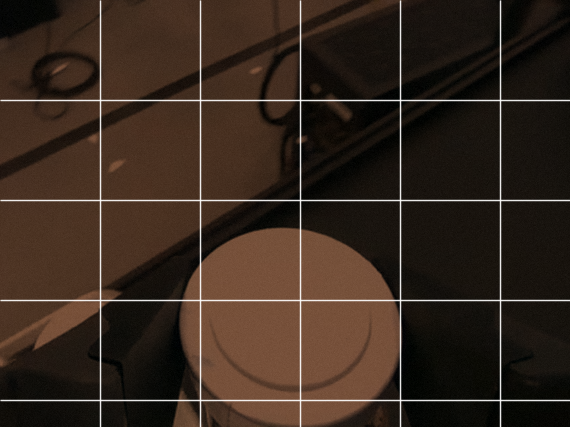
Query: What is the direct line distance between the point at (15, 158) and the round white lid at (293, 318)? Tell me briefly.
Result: I get 1.74 m.
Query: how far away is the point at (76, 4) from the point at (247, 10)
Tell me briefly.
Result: They're about 0.88 m apart.
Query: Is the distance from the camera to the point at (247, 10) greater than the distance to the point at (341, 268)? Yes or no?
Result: yes
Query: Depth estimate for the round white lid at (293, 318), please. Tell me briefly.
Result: The round white lid at (293, 318) sits about 0.09 m away.
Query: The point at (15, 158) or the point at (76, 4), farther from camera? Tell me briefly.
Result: The farther one is the point at (76, 4).
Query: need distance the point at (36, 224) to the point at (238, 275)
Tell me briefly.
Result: 1.48 m
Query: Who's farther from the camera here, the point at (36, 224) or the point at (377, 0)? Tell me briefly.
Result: The point at (377, 0) is the farther one.
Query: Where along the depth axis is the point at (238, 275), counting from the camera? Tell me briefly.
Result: Roughly 0.09 m.
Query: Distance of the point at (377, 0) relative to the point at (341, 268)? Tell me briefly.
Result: roughly 2.39 m
